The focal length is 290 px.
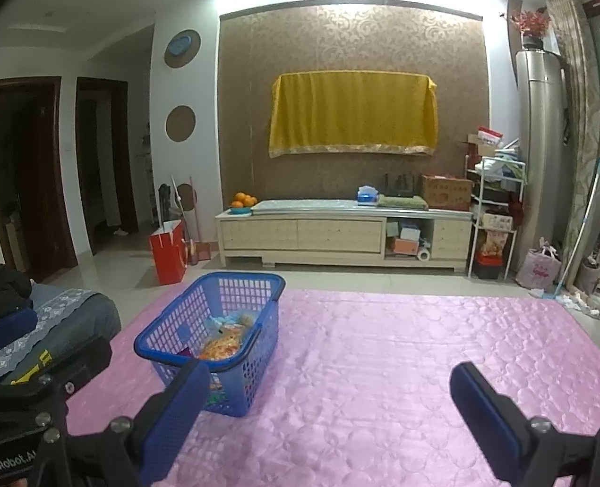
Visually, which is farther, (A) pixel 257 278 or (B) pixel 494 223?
(B) pixel 494 223

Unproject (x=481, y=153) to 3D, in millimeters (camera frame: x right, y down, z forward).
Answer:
(1152, -628, 1551)

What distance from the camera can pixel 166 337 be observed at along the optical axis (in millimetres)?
414

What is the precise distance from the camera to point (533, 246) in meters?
1.456

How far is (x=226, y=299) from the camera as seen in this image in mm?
563

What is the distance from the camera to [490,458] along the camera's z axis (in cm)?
5.7

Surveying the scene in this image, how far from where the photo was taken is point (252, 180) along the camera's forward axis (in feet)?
7.179

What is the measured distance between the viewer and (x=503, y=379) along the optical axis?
365 mm

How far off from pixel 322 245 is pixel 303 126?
2.774 ft

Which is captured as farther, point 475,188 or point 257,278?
point 475,188

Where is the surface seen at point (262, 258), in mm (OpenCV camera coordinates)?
(-253, 99, 1965)

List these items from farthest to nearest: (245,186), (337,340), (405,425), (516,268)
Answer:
(245,186)
(516,268)
(337,340)
(405,425)

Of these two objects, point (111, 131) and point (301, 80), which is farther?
point (111, 131)

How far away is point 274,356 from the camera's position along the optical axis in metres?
0.495

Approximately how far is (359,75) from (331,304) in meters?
1.715

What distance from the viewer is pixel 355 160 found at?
1985 millimetres

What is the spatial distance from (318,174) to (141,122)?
8.316ft

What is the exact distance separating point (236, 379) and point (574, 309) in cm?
191.3

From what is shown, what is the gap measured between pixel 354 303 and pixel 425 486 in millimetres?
456

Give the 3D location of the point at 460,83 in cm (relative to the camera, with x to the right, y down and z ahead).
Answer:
(110.4, -121.3, 162.6)

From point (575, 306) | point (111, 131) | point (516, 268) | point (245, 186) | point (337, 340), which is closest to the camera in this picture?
point (337, 340)

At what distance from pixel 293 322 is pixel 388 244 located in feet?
4.501

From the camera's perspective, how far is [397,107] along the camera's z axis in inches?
68.73
